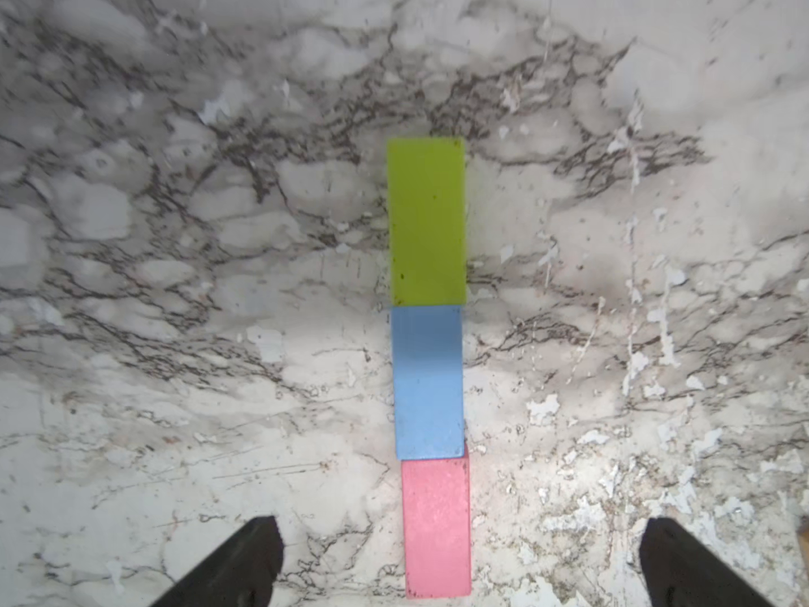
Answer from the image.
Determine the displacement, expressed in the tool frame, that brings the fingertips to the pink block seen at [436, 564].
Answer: 0.9 centimeters left, 6.9 centimeters down, 3.6 centimeters forward
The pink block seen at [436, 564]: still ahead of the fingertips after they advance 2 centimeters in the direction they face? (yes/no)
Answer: yes
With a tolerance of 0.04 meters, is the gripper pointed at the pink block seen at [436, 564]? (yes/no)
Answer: no
